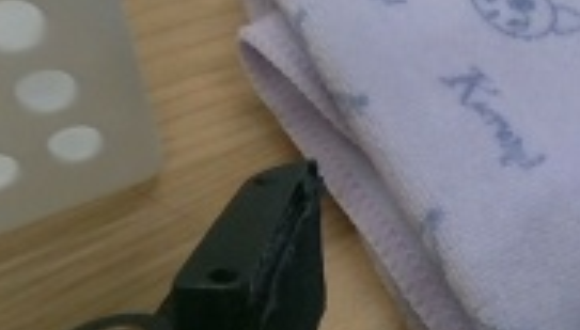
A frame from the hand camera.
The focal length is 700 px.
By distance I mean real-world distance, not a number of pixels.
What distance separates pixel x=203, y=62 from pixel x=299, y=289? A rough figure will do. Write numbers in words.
ten centimetres
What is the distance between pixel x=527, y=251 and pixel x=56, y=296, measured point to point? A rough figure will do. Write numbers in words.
nine centimetres
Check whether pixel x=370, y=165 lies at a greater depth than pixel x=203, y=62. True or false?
false
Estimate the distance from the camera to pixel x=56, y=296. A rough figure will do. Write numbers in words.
fifteen centimetres
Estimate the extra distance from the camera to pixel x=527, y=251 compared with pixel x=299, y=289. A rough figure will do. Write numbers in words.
three centimetres
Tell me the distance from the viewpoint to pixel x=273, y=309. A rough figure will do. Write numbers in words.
eight centimetres
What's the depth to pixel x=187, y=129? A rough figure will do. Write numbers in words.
seventeen centimetres
